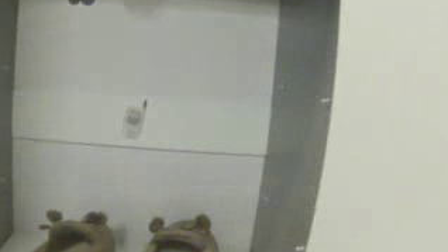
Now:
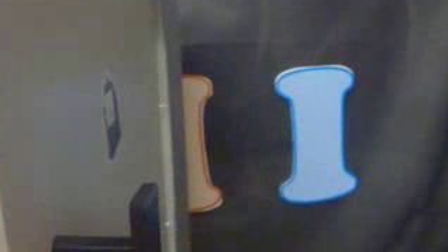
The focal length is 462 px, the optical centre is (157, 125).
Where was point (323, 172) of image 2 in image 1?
hidden
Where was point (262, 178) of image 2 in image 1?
hidden
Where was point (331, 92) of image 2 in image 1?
out of view
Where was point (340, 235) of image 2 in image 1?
out of view
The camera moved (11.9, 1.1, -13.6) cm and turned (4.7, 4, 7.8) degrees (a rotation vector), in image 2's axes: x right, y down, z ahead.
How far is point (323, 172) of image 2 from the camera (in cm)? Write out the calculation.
Same point in image 1: hidden, so can't triangulate
Depth by eye ≈ 88.9 cm
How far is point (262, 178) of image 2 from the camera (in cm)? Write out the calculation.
Same point in image 1: hidden, so can't triangulate
Depth by eye ≈ 91.9 cm
